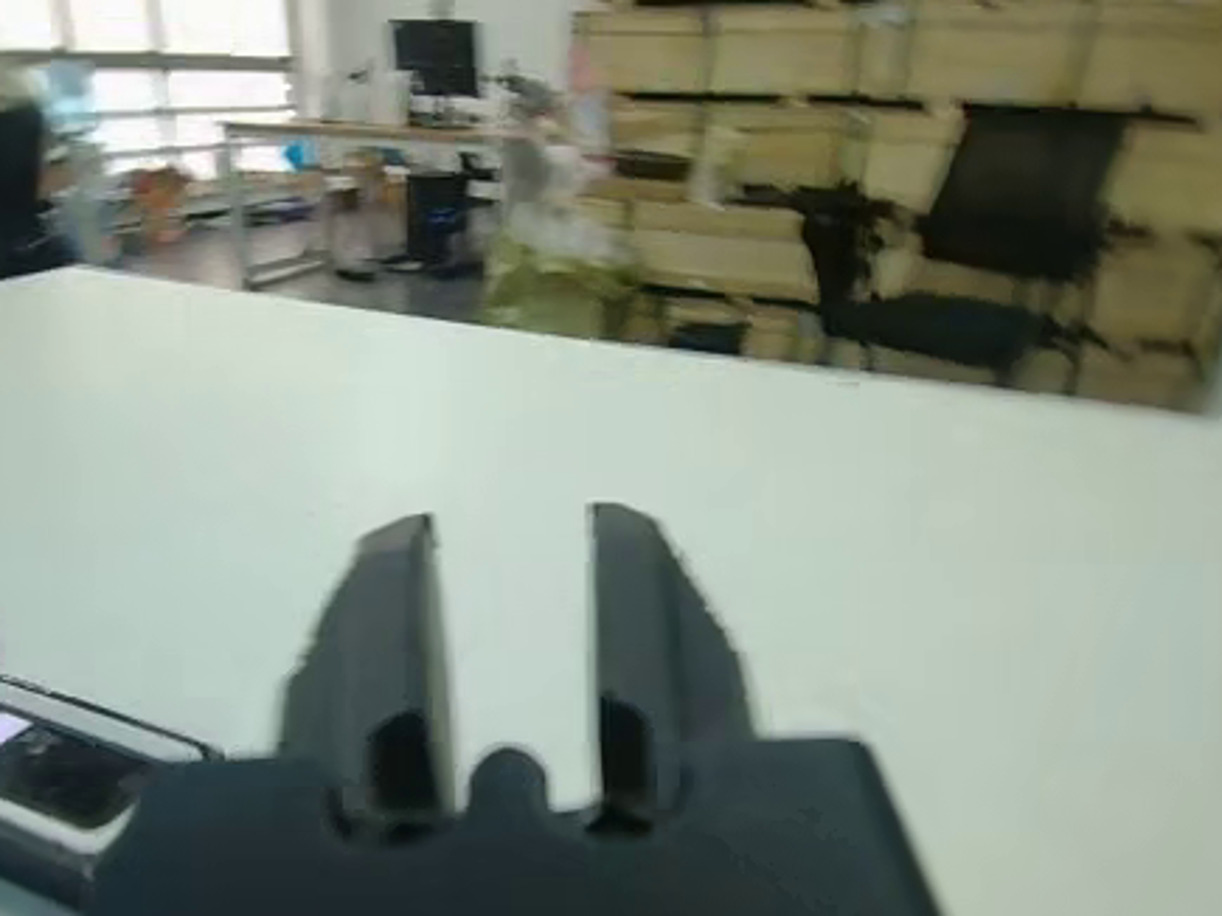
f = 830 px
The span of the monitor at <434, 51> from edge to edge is 14 in.
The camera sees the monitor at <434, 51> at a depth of 144 in.
